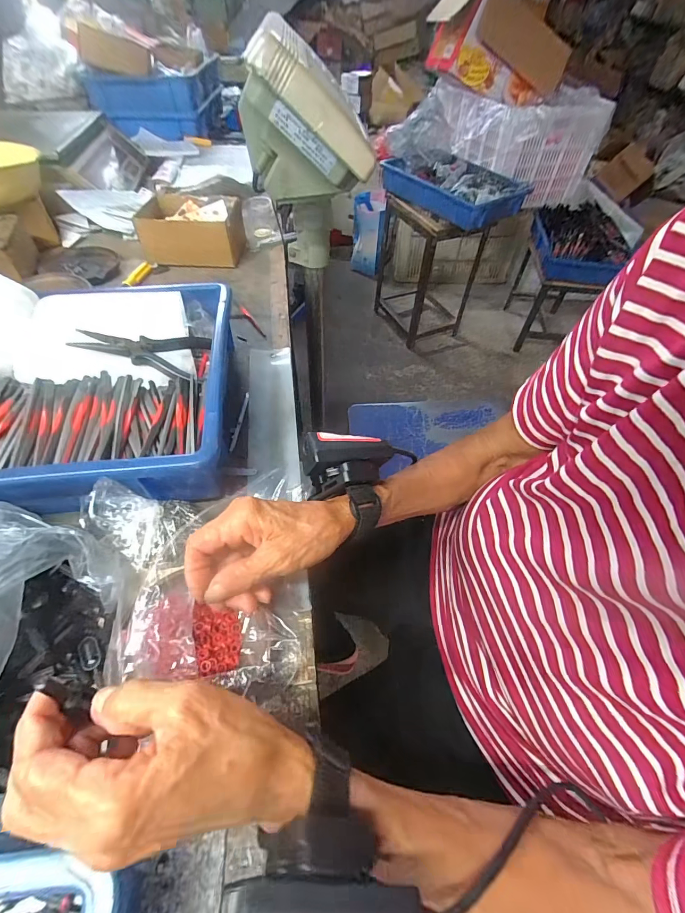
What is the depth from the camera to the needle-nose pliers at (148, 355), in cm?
42.7
